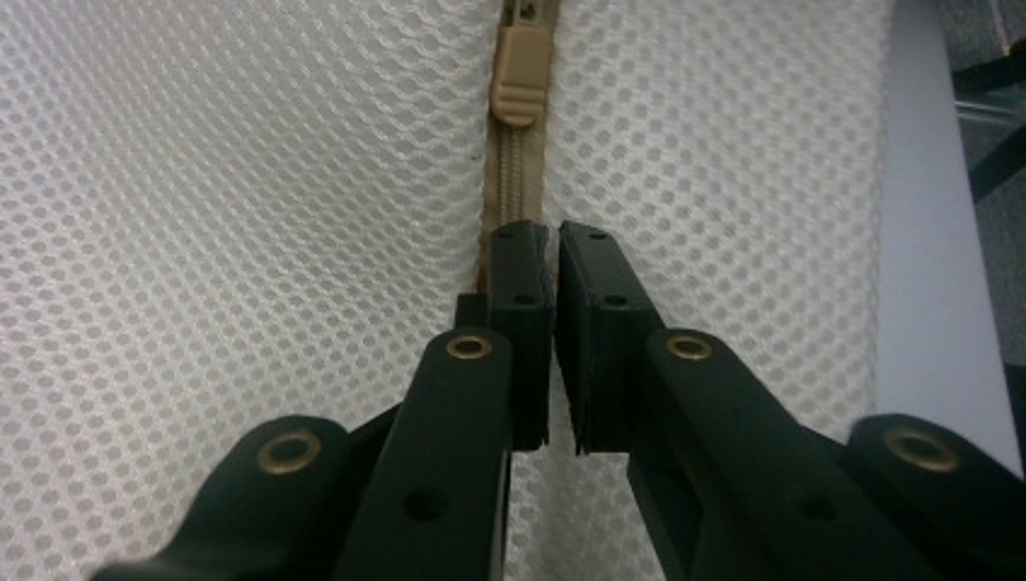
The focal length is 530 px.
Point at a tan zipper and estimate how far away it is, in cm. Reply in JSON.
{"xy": [514, 165], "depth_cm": 11.6}
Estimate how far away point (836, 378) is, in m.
0.116
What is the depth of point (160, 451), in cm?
12.2
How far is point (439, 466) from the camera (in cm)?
5.1
